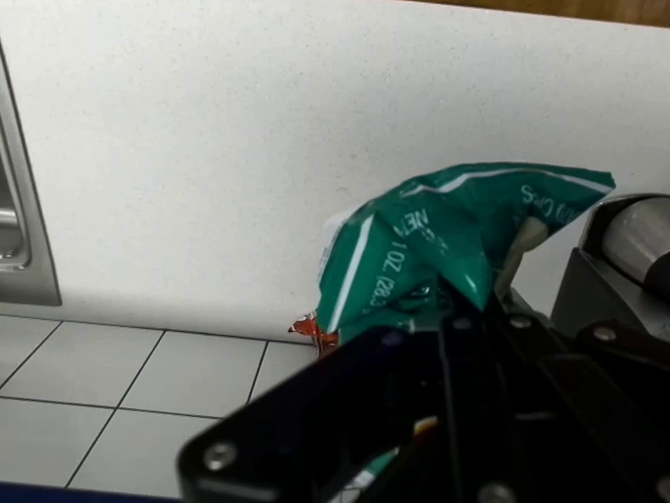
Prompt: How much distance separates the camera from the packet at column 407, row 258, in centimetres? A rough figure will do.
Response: 14

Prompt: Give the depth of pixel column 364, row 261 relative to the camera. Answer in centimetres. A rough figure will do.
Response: 14

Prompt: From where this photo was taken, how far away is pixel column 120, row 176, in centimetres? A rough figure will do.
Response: 87

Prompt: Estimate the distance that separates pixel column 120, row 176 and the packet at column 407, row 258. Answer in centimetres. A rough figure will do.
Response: 82

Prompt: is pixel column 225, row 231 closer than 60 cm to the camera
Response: No.

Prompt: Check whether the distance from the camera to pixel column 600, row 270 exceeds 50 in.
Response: No.

